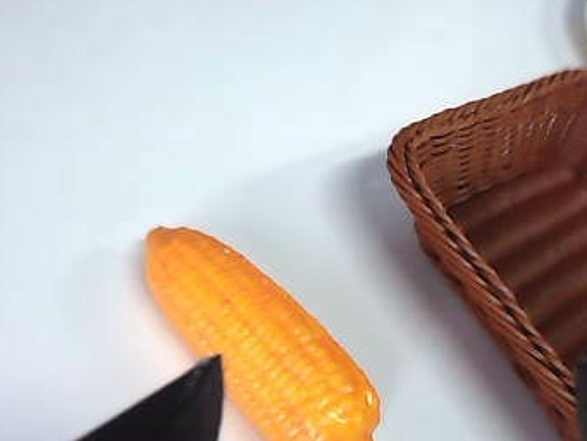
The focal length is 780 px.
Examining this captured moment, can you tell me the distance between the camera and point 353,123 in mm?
490

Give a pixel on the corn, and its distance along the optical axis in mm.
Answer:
(260, 348), 332 mm

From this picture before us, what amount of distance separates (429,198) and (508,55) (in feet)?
0.879

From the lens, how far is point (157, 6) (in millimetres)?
501

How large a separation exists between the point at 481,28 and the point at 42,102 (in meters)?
0.331

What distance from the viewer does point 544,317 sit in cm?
40.8

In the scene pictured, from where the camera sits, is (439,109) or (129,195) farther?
(439,109)

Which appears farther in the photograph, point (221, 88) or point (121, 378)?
point (221, 88)

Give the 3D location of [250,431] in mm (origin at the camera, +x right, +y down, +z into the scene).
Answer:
(-19, 95, 357)

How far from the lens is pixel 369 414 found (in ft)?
1.056

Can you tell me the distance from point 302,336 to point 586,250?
0.202 meters

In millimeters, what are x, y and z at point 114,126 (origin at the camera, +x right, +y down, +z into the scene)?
(-94, -50, 436)

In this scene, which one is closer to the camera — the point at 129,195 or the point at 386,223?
the point at 129,195

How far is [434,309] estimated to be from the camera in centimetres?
42.0

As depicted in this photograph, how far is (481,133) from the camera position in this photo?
0.426m

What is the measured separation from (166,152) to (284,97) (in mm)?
90

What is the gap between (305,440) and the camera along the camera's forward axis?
31.6cm

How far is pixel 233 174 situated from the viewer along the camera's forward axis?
1.440 feet
